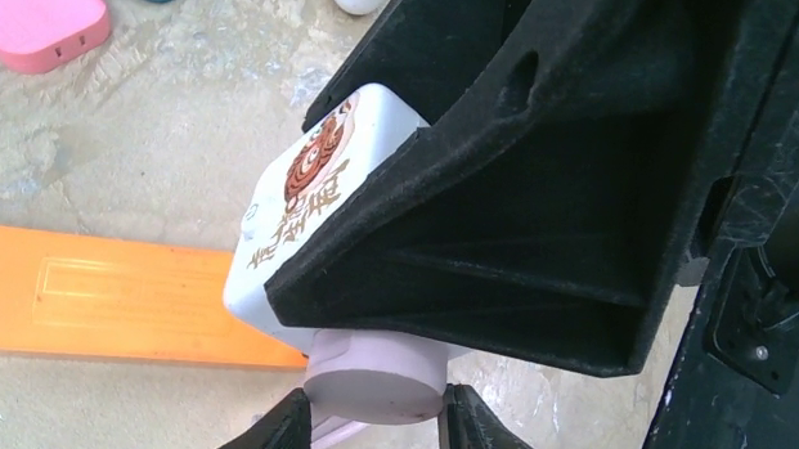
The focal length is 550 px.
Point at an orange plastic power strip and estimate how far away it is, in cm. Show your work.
Location: (14, 288)
Opposite edges: (101, 356), (111, 239)
Size in the image = √((111 - 101)² + (356 - 239)²) = 117 px
True size ≈ 4.9 cm
Distance from the camera = focal length · true size / size in the image = 550 · 4.9 / 117 = 23.0 cm
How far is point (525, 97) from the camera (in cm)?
7.3
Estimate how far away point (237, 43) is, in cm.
30.7
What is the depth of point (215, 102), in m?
0.295
